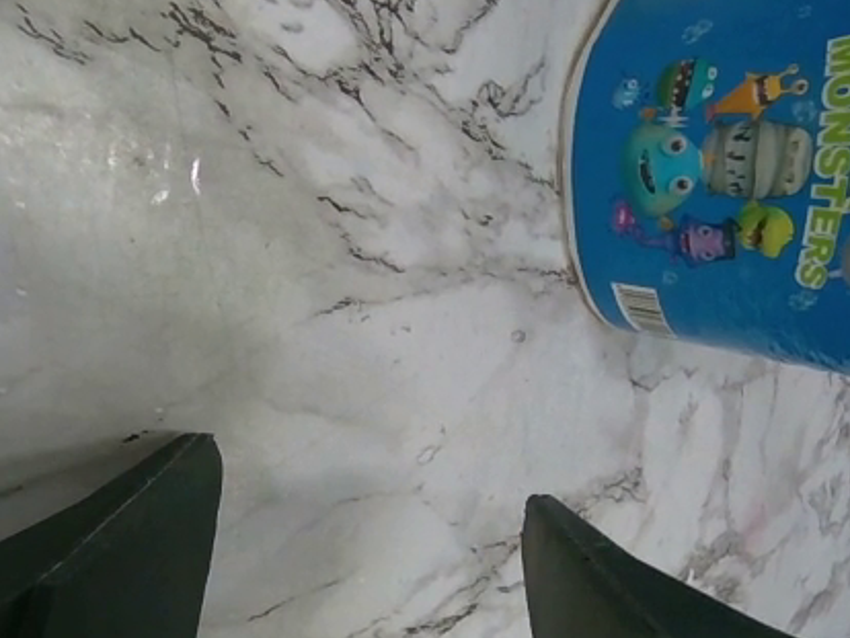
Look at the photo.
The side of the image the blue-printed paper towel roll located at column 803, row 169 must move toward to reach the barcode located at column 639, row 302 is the left.
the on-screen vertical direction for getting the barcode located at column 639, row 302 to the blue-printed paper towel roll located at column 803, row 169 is up
